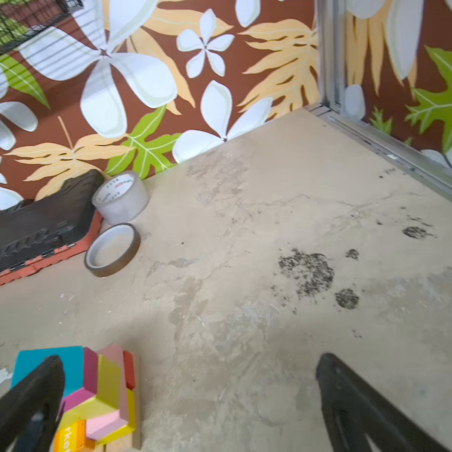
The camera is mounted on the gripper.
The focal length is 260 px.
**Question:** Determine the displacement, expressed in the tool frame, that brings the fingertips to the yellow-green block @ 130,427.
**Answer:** 45 mm left / 141 mm down / 53 mm forward

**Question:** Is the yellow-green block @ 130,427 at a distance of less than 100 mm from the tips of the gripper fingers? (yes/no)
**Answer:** No

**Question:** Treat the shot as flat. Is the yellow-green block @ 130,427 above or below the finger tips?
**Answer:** Below

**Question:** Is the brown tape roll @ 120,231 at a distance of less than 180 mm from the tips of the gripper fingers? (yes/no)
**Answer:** No

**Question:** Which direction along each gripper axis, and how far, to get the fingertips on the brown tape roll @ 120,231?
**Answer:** 111 mm left / 116 mm down / 319 mm forward

